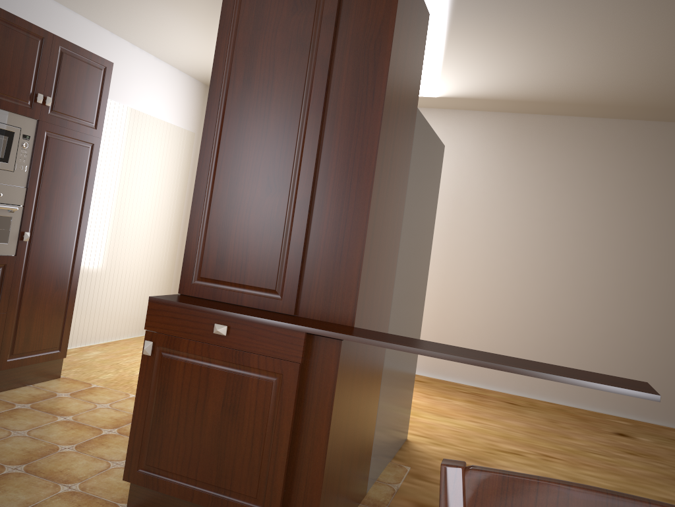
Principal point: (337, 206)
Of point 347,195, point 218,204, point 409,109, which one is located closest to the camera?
point 347,195

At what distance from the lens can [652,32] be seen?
3.16 m

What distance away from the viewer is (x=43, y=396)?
10.8ft

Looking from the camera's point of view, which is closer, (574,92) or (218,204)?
(218,204)

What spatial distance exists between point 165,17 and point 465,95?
245cm

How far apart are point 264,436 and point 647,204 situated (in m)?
4.12

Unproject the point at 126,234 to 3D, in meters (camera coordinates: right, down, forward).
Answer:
(-1.79, 0.23, 4.94)

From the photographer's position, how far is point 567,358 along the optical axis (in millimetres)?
4925

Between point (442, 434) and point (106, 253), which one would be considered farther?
point (106, 253)

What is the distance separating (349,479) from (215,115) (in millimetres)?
1526

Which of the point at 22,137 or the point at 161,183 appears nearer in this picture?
the point at 22,137

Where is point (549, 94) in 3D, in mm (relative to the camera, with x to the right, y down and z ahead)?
(1657, -875, 4556)

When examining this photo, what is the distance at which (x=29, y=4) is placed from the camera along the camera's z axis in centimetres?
379

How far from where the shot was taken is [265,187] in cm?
223

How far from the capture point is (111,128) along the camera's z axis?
463 cm

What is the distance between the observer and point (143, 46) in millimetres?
4780

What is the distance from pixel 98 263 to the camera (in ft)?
15.3

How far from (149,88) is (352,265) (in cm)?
357

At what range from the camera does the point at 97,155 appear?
12.2 feet

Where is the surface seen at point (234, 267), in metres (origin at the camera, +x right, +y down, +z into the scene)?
(-0.39, 0.23, 2.23)

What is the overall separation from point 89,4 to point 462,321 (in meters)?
3.90

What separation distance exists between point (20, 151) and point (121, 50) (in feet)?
5.71

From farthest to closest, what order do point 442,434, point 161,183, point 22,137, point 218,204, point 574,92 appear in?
point 161,183
point 574,92
point 442,434
point 22,137
point 218,204
